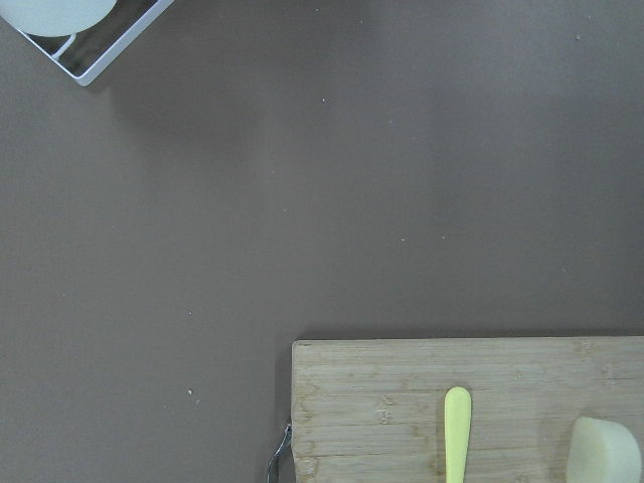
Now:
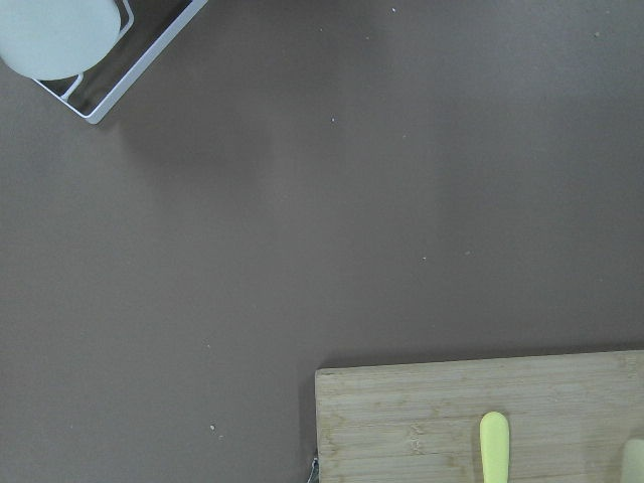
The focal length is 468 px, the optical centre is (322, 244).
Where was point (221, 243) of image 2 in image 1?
[207, 213]
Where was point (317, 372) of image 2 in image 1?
[295, 343]
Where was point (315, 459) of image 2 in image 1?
[288, 425]
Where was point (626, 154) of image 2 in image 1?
[596, 153]
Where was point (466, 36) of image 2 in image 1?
[456, 29]
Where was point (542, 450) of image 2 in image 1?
[500, 424]
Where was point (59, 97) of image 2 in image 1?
[50, 55]
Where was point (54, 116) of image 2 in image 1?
[44, 75]
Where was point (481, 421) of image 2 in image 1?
[446, 395]
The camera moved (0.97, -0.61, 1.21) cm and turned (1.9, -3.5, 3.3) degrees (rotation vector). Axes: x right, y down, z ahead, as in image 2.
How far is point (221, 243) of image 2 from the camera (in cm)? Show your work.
In image 1: (207, 213)
Lens distortion: small
Without the rotation = (207, 213) rotated by (-1.9, 3.5, -3.3) degrees = (236, 235)
Parallax in x = 236 - 221 = 15 px
Pixels from centre = 236 - 322 = -86 px
Depth = (focal length * move right - pixels from centre * move ahead) / parallax = (468 * 0.97 - (-86) * 1.21) / 15 = (453.96 - (-104.06)) / 15 = 558.02 / 15 = 37.2 cm
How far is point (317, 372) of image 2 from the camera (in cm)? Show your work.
In image 1: (295, 343)
Lens distortion: small
Without the rotation = (295, 343) rotated by (-1.9, 3.5, -3.3) degrees = (330, 360)
Parallax in x = 330 - 317 = 13 px
Pixels from centre = 330 - 322 = 8 px
Depth = (focal length * move right - pixels from centre * move ahead) / parallax = (468 * 0.97 - 8 * 1.21) / 13 = (453.96 - 9.68) / 13 = 444.28 / 13 = 34.2 cm
